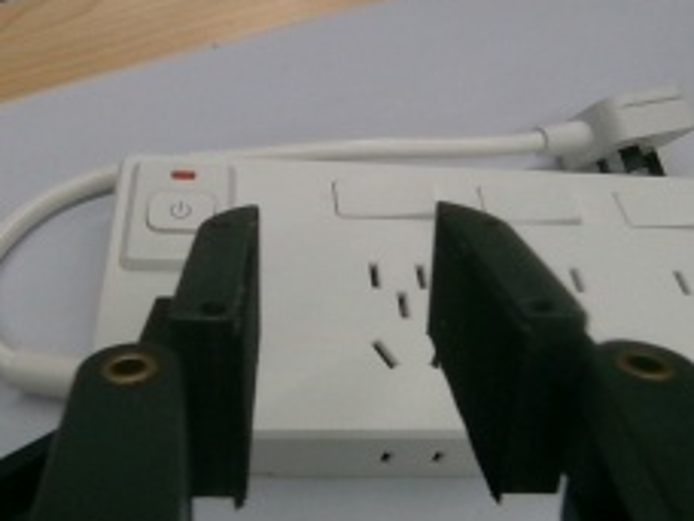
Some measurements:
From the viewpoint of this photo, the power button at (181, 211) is 175 millimeters away.
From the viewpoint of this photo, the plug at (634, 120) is 225 millimeters away.
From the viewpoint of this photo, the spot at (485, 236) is 95 millimeters away.
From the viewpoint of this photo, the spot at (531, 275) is 85 millimeters away.
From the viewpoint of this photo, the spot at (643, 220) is 206 millimeters away.
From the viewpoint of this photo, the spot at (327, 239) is 182 millimeters away.
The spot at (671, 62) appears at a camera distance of 308 millimeters.
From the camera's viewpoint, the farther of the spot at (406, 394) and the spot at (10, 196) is the spot at (10, 196).
